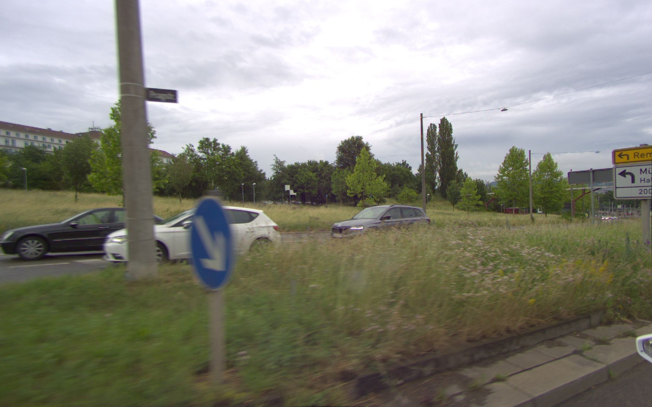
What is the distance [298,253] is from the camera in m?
6.40

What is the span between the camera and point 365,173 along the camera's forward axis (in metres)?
33.0

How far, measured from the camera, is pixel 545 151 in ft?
227

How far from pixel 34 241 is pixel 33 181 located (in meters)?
78.5

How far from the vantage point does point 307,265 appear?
189 inches

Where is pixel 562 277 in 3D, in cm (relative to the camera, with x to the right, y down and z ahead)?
(279, 82, 399)

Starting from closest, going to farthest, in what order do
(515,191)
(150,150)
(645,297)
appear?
(645,297), (150,150), (515,191)

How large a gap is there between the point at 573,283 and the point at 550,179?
7723cm

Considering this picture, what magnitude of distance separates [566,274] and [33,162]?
91129mm

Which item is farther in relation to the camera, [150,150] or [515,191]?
[515,191]

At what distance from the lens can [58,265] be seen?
27.1 ft

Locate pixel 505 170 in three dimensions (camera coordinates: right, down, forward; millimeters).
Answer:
(30389, -5853, 57393)

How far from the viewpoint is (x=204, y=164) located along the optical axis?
6224 centimetres

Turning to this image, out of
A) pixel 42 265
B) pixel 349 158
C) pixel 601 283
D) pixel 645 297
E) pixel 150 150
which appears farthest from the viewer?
pixel 349 158

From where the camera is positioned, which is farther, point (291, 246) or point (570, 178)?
point (570, 178)

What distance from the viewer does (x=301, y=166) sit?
77270mm

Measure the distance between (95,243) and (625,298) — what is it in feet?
38.8

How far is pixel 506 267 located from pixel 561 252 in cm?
308

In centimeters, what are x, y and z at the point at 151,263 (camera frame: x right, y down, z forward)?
(-279, 88, 528)

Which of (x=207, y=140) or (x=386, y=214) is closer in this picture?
(x=386, y=214)

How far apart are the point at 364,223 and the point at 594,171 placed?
12125 mm

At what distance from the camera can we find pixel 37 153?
240 ft

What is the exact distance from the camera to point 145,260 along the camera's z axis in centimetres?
510
